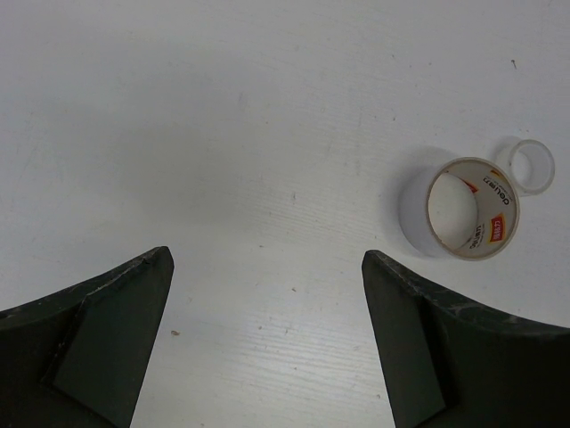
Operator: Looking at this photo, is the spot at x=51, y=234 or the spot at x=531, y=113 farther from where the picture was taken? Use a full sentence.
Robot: In terms of distance to the camera, between the spot at x=51, y=234 and the spot at x=531, y=113 the larger belongs to the spot at x=531, y=113.
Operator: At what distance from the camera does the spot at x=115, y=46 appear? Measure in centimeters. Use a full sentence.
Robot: The spot at x=115, y=46 lies at roughly 29.7 centimetres from the camera.
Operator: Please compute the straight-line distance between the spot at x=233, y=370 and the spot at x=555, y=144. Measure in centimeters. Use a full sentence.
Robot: Taking depth into account, the spot at x=233, y=370 and the spot at x=555, y=144 are 37.6 centimetres apart.
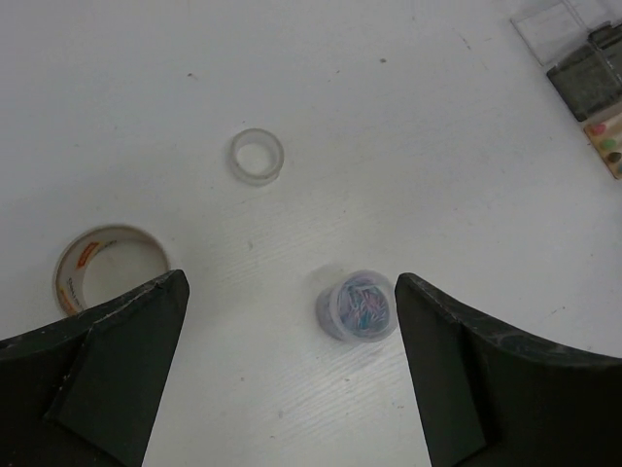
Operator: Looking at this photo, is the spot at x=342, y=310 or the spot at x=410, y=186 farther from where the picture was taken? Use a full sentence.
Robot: In terms of distance to the camera, between the spot at x=342, y=310 and the spot at x=410, y=186 the larger belongs to the spot at x=410, y=186.
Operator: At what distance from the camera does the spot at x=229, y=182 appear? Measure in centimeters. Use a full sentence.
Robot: The spot at x=229, y=182 lies at roughly 36.2 centimetres from the camera.
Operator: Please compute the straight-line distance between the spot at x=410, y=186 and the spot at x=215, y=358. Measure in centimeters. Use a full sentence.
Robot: Taking depth into account, the spot at x=410, y=186 and the spot at x=215, y=358 are 25.4 centimetres apart.
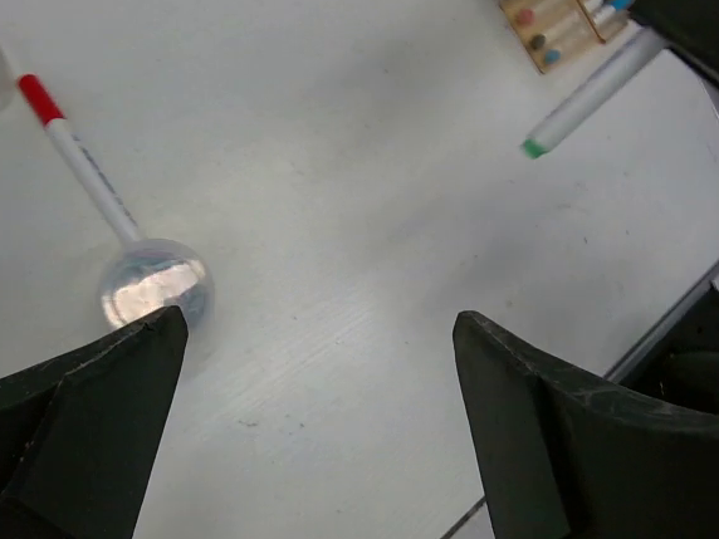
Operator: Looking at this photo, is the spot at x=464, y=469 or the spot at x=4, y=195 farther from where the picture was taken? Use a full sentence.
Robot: In terms of distance to the camera, between the spot at x=464, y=469 and the spot at x=4, y=195 the larger belongs to the spot at x=464, y=469.
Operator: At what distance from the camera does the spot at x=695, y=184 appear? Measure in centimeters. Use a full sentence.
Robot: The spot at x=695, y=184 lies at roughly 49.8 centimetres from the camera.
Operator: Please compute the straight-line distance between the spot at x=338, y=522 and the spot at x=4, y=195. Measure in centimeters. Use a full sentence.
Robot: Taking depth into account, the spot at x=338, y=522 and the spot at x=4, y=195 are 29.6 centimetres apart.
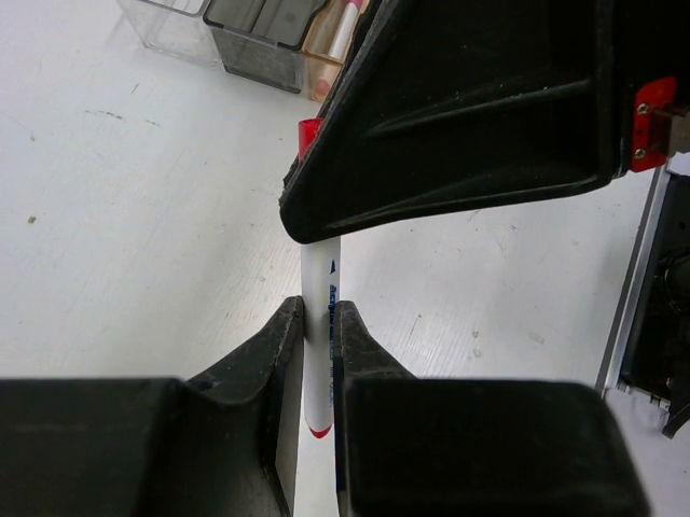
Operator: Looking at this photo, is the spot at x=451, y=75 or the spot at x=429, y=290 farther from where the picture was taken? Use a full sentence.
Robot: In terms of distance to the camera, between the spot at x=451, y=75 and the spot at x=429, y=290 the larger belongs to the spot at x=429, y=290.
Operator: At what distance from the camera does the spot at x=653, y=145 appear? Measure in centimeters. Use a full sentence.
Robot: The spot at x=653, y=145 lies at roughly 9.1 centimetres from the camera.
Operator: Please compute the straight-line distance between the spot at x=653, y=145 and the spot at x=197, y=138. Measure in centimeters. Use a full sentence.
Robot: Taking depth into account, the spot at x=653, y=145 and the spot at x=197, y=138 are 34.9 centimetres apart.
